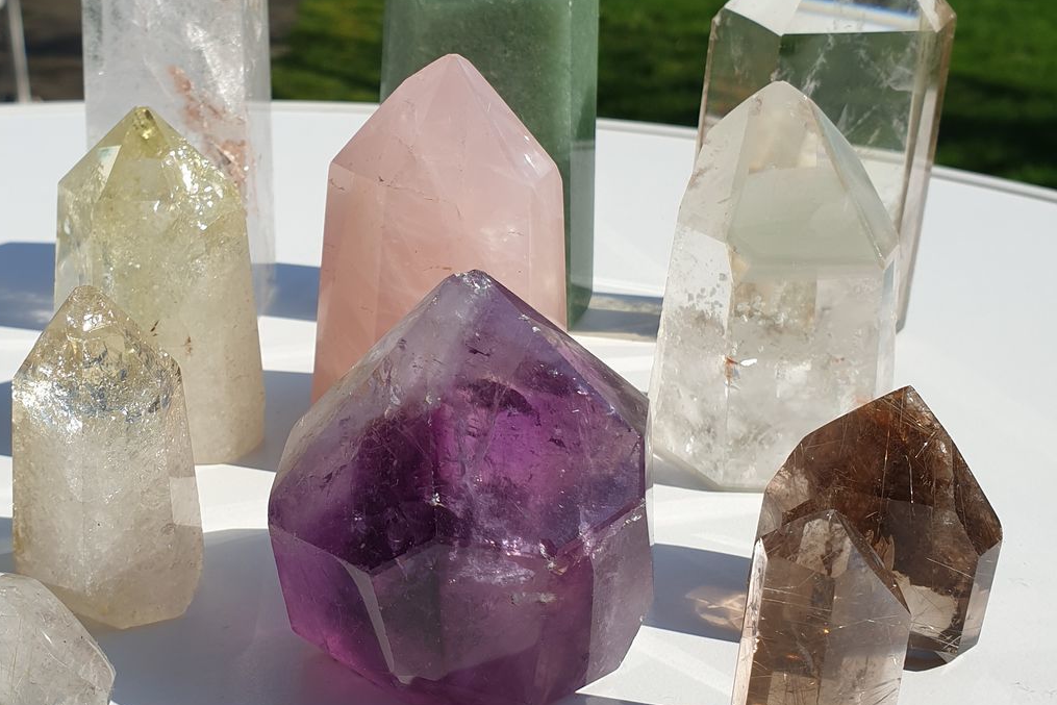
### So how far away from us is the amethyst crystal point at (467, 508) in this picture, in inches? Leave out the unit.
15.7

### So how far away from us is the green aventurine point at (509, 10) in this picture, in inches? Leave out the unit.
20.4

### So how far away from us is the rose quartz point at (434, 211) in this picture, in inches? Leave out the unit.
18.4

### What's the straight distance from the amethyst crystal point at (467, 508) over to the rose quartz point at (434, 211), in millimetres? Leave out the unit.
84

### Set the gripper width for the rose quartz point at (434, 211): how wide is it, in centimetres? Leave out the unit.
5.4

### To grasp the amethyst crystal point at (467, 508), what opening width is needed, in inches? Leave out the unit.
2.8

